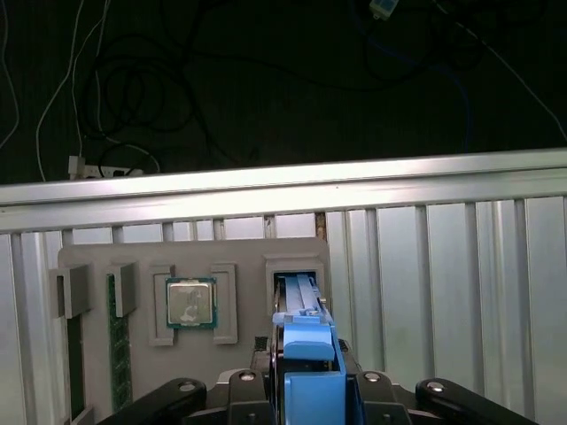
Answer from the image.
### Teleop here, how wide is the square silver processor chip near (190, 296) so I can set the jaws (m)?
Around 0.034 m across.

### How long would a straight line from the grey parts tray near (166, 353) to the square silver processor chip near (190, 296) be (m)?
Roughly 0.055 m in a straight line.

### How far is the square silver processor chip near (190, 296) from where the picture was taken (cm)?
About 25.6 cm from the camera.

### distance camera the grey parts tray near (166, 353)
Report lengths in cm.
Close to 27.0 cm.

